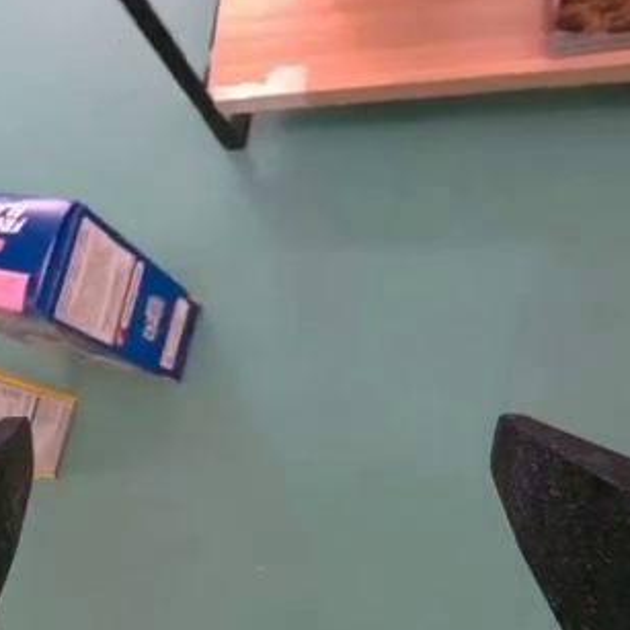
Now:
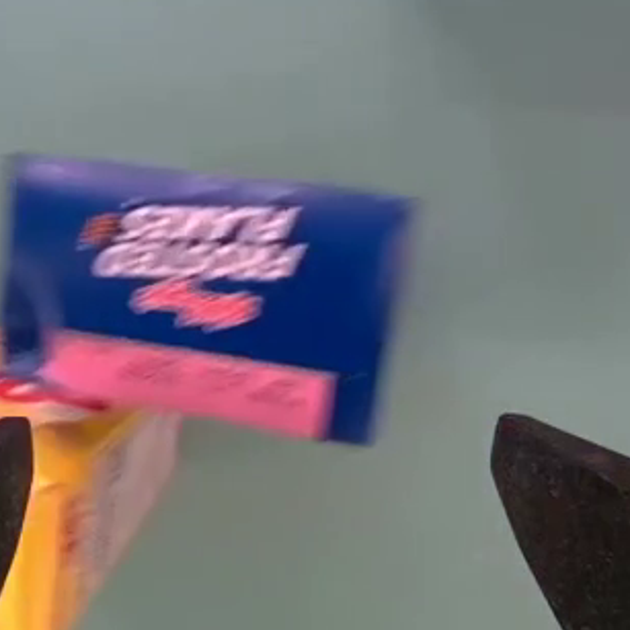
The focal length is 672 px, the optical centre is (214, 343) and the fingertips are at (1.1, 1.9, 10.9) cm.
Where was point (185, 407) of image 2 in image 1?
out of view
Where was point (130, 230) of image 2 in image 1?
out of view
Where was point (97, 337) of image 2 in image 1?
out of view
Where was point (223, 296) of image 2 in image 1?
out of view
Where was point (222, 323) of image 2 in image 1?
out of view
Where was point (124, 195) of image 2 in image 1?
out of view
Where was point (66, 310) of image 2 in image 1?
out of view
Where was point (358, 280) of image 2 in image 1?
[47, 234]
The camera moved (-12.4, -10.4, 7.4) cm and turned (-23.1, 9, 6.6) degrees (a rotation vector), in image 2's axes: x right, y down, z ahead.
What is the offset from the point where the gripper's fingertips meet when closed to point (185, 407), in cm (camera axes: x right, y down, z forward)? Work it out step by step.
Same point in image 1: out of view, so can't triangulate
Depth by eye ≈ 12.4 cm
Right of the camera = (x - centre x) · depth / focal length = (185 - 214) · 12.4 / 672 = -0.5 cm
Down from the camera = (y - centre y) · depth / focal length = (407 - 343) · 12.4 / 672 = 1.2 cm
From the fingertips = (right, down, depth) - fingertips = (-0.5, 1.2, 12.4) - (1.1, 1.9, 10.9) = (-1.6, -0.7, 1.5) cm
Between the fingers? no
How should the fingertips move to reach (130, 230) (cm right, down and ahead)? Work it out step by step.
Same point in image 1: out of view, so can't triangulate
Depth by eye ≈ 11.7 cm
Right of the camera = (x - centre x) · depth / focal length = (130 - 214) · 11.7 / 672 = -1.5 cm
Down from the camera = (y - centre y) · depth / focal length = (230 - 343) · 11.7 / 672 = -2.0 cm
From the fingertips = (right, down, depth) - fingertips = (-1.5, -2.0, 11.7) - (1.1, 1.9, 10.9) = (-2.6, -3.9, 0.8) cm
Between the fingers? no
